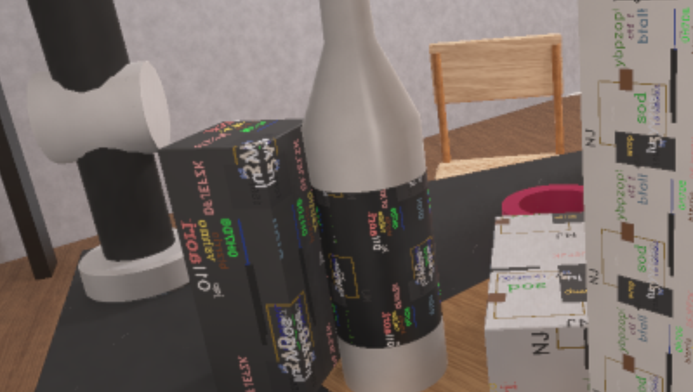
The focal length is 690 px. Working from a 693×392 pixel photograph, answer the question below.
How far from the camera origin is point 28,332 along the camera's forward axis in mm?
2637

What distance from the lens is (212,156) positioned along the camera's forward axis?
1.462 feet

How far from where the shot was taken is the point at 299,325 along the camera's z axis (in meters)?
0.475

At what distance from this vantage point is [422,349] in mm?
465

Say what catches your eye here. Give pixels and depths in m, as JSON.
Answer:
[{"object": "bottle", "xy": [370, 191], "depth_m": 0.425}, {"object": "box", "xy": [254, 257], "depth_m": 0.460}]

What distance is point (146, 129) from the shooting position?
663 millimetres

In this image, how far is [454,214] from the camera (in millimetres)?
798

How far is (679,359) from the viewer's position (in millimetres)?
232
